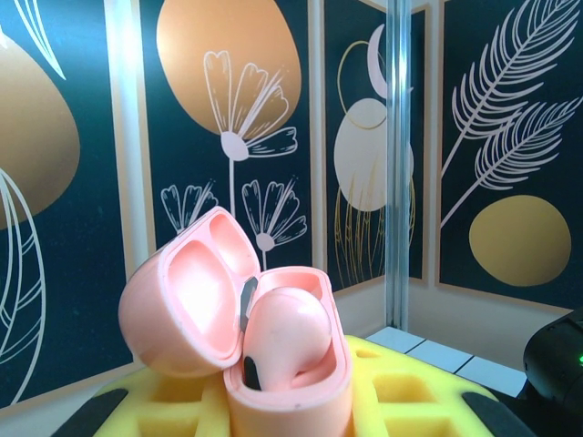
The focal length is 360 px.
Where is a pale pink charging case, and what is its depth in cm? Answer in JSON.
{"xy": [178, 305], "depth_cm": 5.9}
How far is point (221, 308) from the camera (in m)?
0.072
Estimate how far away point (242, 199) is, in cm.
59.3
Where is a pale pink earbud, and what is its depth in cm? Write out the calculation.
Position in the image: (288, 334)
Edges: (244, 339), (331, 339)
Size in pixels = 331 − 244 = 87 px
Physical size ≈ 1.6 cm
Depth = focal length × physical size / size in pixels = 360 × 1.6 / 87 = 6.6 cm
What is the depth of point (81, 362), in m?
0.448
